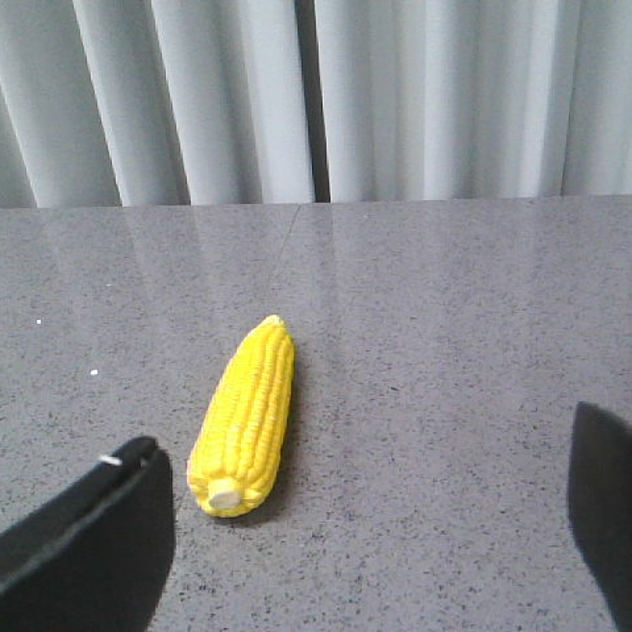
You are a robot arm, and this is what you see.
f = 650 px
Question: fingertips to the corn, forward component along the gripper's pointing direction only?
Answer: 0.198 m forward.

Question: is the corn on the gripper's right side
Answer yes or no.
Answer: No.

